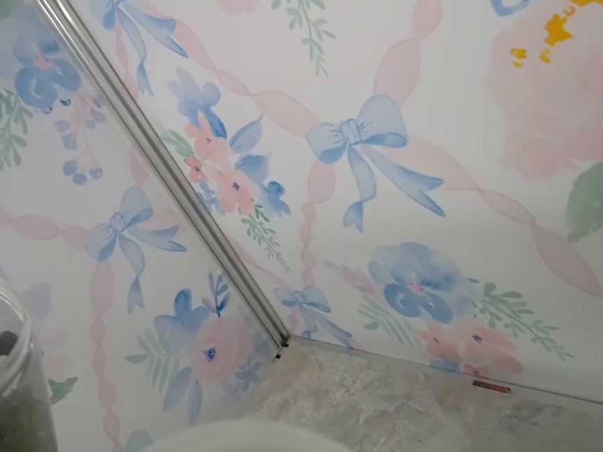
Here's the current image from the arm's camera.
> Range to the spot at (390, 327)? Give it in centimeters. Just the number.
75.8
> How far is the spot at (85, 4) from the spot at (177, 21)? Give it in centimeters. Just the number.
19.0
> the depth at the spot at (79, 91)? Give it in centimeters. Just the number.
74.4
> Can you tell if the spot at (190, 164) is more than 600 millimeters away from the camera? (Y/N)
Y.
